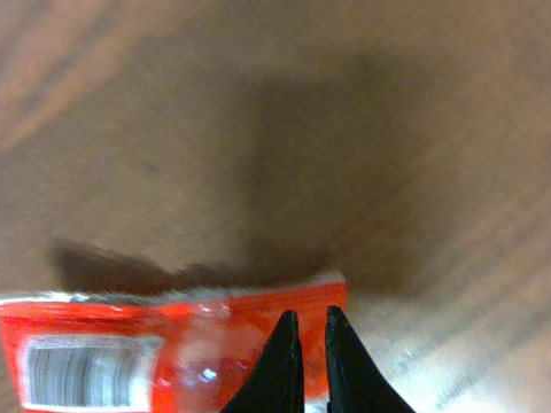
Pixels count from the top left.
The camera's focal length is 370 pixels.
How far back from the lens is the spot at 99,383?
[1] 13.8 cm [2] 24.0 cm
1
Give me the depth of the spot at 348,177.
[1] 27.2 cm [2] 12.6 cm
2
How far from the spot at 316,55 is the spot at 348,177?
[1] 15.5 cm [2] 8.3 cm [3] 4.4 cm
3
